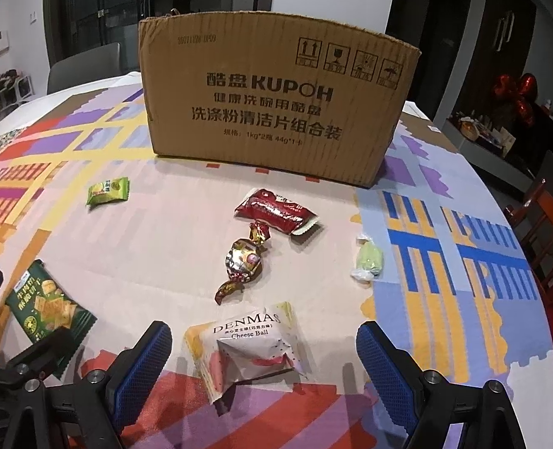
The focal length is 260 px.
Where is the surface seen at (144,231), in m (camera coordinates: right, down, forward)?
(-0.105, 0.003, 0.184)

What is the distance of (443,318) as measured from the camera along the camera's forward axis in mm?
160

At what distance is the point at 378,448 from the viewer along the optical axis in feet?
0.31

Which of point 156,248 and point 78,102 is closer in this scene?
point 156,248

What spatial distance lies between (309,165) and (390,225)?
0.311 ft

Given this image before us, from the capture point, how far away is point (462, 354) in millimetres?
138

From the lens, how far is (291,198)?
227 millimetres

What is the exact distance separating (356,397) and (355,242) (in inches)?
4.69

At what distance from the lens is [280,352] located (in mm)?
109

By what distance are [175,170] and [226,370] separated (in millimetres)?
200

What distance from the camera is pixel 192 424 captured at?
0.10 meters

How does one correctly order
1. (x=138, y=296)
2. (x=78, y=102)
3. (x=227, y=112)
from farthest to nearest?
(x=78, y=102) > (x=227, y=112) > (x=138, y=296)

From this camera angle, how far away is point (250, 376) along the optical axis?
114 mm

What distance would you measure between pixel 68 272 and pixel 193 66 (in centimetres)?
19.5

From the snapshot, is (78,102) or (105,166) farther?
(78,102)

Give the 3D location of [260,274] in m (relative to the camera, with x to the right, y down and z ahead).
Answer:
(-0.010, 0.034, 0.170)

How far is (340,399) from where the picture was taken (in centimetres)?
11.8

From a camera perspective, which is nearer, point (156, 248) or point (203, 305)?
point (203, 305)

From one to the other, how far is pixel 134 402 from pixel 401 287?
18.5 cm

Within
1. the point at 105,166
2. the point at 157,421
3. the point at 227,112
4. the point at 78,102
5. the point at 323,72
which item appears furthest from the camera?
the point at 78,102

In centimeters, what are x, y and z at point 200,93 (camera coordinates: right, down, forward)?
(-6.4, -11.6, 19.5)

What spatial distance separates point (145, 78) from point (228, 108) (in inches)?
3.35

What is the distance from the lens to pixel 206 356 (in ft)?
0.36
